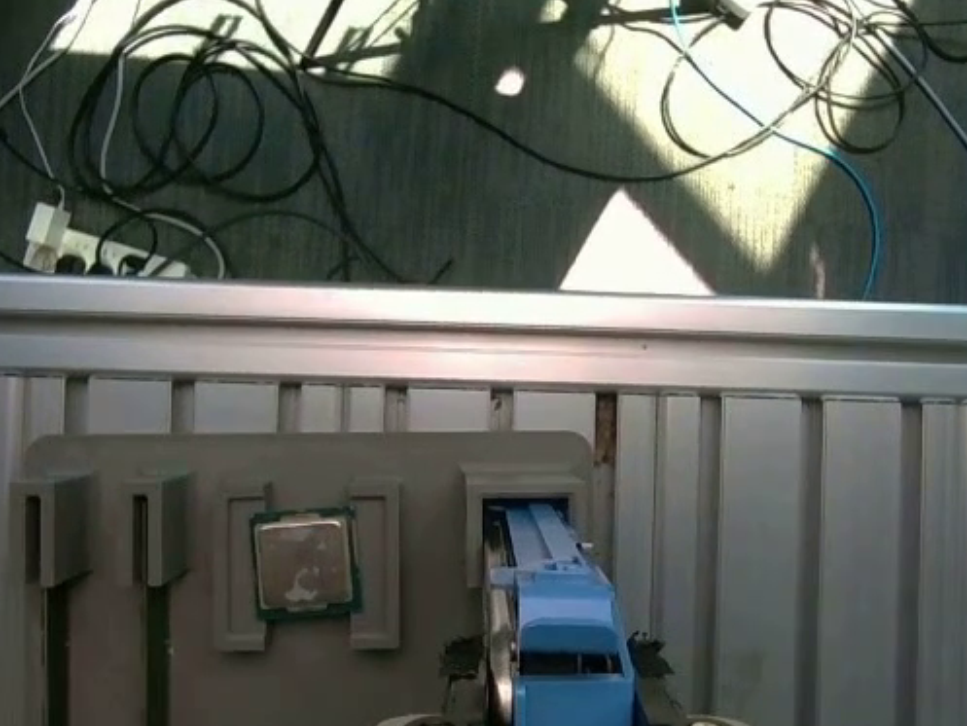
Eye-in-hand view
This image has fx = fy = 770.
[INFO] the processor chip width estimate: 0.036 m
[INFO] d(the disk seen at column 557, row 647, the processor chip seen at column 306, row 567): 0.152 m
[INFO] the grey holder block distance from lens: 0.261 m
[INFO] shallower of the disk and the processor chip: the disk
